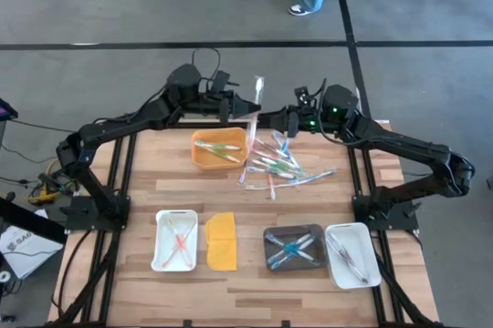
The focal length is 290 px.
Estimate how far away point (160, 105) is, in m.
0.725
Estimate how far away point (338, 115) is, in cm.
66.5
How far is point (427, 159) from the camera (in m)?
0.655
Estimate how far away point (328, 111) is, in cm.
67.1
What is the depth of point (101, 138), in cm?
67.6
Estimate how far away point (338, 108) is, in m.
0.646
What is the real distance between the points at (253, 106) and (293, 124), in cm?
13.2
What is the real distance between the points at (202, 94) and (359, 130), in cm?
39.4
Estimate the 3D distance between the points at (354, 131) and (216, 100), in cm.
34.2
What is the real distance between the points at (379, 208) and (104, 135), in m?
0.813
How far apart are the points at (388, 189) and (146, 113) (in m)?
0.732
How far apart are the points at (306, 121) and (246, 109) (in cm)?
15.4
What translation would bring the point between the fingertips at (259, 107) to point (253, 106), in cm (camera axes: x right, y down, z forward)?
-1.7, 0.0, -1.1
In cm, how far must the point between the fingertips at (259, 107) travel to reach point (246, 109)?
3.8
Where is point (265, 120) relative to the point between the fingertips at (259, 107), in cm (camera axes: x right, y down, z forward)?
1.2, 3.8, -1.9
